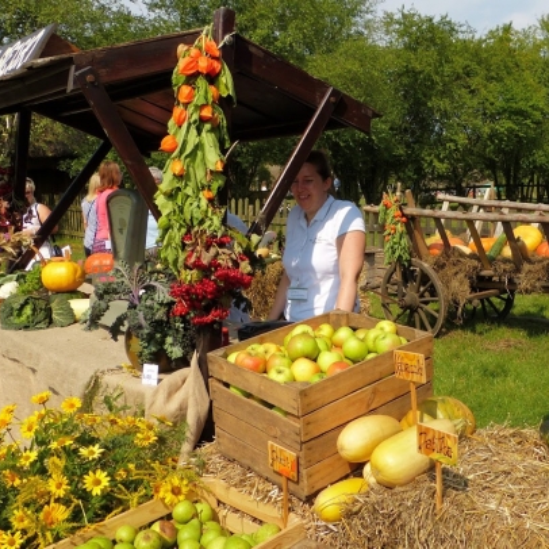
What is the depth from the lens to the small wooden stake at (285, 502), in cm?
223.9
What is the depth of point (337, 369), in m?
2.391
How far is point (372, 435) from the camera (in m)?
2.275
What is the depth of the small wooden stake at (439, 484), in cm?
198.1
